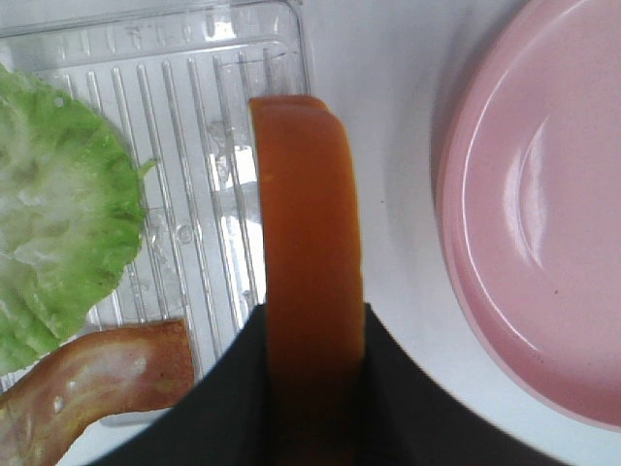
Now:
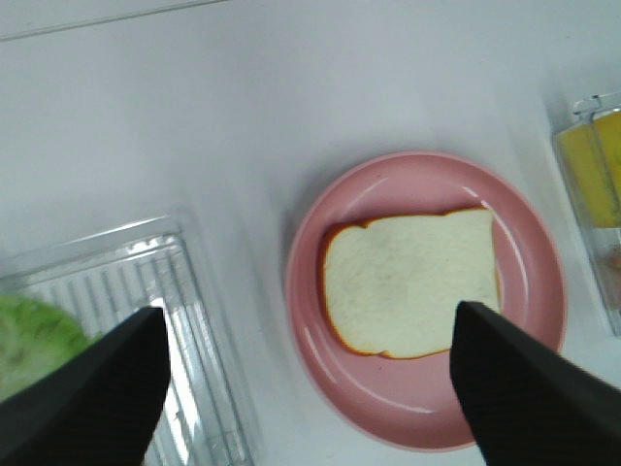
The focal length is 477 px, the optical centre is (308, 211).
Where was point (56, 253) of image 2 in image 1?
[96, 23]
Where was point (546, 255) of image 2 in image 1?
out of view
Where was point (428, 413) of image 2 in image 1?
[616, 368]
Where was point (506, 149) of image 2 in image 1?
out of view
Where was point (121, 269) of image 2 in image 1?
[192, 66]
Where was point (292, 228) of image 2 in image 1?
[472, 45]
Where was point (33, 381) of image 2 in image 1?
[53, 210]
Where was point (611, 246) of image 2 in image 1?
out of view
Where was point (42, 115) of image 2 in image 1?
out of view
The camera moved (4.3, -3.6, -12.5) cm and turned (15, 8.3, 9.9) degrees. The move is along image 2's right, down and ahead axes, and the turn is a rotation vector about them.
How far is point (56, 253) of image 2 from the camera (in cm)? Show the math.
Same point in image 1: (96, 23)
Lens distortion: small
With the camera's turn undone = (96, 23) rotated by (-15, -8.3, -9.9) degrees = (2, 192)
Shift in y = 192 - 253 = -61 px
Pixels from centre = 192 - 211 = -19 px
Depth = (focal length × move down - pixels from centre × move ahead) / shift = (477 × (-3.6) - (-19) × (-12.5)) / (-61) = (-1717.2 - 237.5) / (-61) = -1954.7 / (-61) = 32.0 cm
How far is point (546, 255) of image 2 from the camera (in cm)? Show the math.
Same point in image 1: out of view, so can't triangulate
Estimated depth ≈ 35.6 cm
